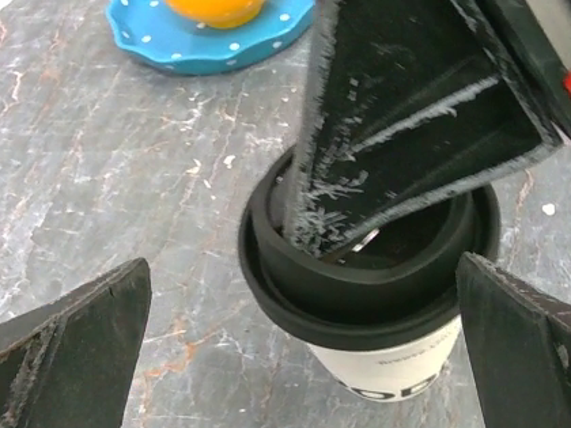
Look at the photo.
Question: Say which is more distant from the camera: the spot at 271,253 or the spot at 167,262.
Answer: the spot at 167,262

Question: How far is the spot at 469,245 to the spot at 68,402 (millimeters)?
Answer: 118 millimetres

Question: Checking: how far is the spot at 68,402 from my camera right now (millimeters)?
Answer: 101 millimetres

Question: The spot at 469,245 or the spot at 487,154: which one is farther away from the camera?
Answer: the spot at 469,245

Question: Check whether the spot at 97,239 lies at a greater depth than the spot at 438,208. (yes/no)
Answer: yes

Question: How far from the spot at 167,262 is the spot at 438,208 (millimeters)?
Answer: 208 millimetres

